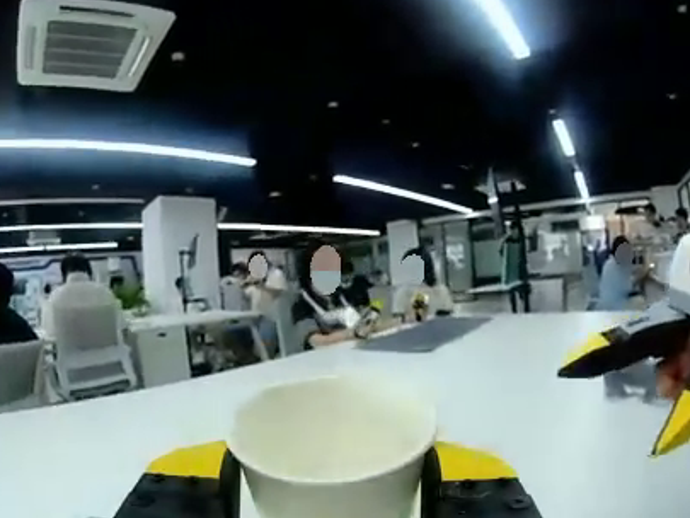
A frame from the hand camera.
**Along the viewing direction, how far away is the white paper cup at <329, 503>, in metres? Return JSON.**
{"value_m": 0.080}

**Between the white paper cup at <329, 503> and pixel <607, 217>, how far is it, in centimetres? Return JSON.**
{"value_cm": 625.1}

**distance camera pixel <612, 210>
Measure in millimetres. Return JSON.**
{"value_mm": 4601}

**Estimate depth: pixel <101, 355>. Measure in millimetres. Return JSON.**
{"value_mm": 1815}

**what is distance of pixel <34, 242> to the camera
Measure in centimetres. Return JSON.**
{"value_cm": 424.2}

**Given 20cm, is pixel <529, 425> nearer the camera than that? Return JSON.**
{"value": false}

